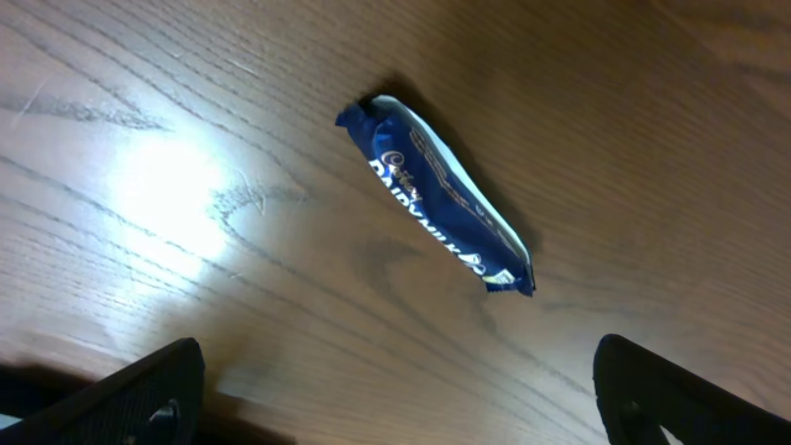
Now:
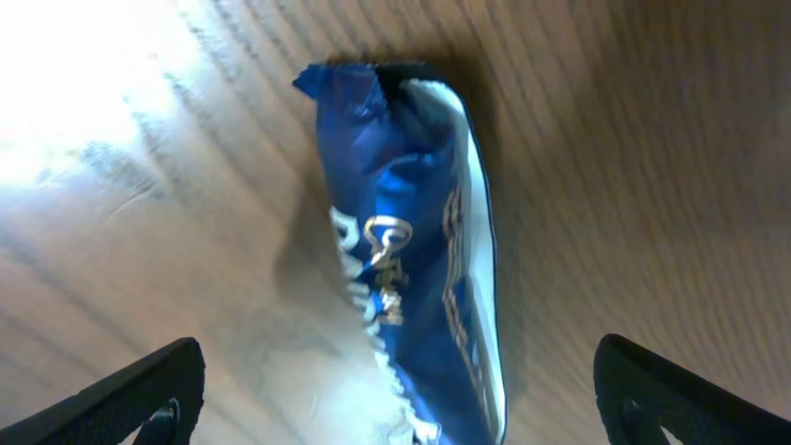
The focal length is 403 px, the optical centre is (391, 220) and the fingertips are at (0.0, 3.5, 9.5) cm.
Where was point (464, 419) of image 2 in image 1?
[488, 246]
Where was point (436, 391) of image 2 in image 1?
[464, 233]
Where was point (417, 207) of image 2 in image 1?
[396, 142]
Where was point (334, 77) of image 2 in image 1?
[346, 113]
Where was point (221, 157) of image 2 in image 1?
[322, 170]
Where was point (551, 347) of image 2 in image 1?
[535, 198]
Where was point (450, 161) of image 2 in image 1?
[400, 119]
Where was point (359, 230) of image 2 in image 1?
[381, 164]
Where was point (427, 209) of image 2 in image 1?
[402, 142]
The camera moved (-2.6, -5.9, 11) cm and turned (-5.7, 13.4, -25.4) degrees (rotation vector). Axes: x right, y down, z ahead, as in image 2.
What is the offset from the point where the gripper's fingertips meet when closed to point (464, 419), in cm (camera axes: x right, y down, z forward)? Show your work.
Match in image 1: (488, 246)
Lens distortion: small
Corrected for the turn = (488, 246) rotated by (5.7, -13.4, 25.4) degrees = (383, 224)
Parallax in y = 224 − 419 = -195 px
Pixels from centre = 224 − 220 = 4 px
Depth = (focal length × move down − pixels from centre × move ahead) / parallax = (403 × (-5.9) − 4 × 11) / (-195) = (-2377.7 − 44) / (-195) = -2421.7 / (-195) = 12.4 cm
Right of the camera = (x − centre x) × depth / focal length = (464 − 391) × 12.4 / 403 = 2.2 cm
Down from the camera = (y − centre y) × depth / focal length = (419 − 220) × 12.4 / 403 = 6.1 cm
Offset = (right, down, depth) − fingertips = (2.2, 6.1, 12.4) − (0.0, 3.5, 9.5) = (2.2, 2.6, 2.9) cm
Would closing now pinch that exact spot? no
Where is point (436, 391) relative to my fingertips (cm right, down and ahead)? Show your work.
Match in image 1: (464, 233)
Lens distortion: small
Corrected for the turn = (464, 233) rotated by (5.7, -13.4, 25.4) degrees = (368, 203)
Parallax in y = 203 − 391 = -188 px
Pixels from centre = 203 − 220 = -17 px
Depth = (focal length × move down − pixels from centre × move ahead) / parallax = (403 × (-5.9) − (-17) × 11) / (-188) = (-2377.7 − (-187)) / (-188) = -2190.7 / (-188) = 11.7 cm
Right of the camera = (x − centre x) × depth / focal length = (436 − 391) × 11.7 / 403 = 1.3 cm
Down from the camera = (y − centre y) × depth / focal length = (391 − 220) × 11.7 / 403 = 5.0 cm
Offset = (right, down, depth) − fingertips = (1.3, 5.0, 11.7) − (0.0, 3.5, 9.5) = (1.3, 1.5, 2.2) cm
Would closing now pinch that exact spot? no
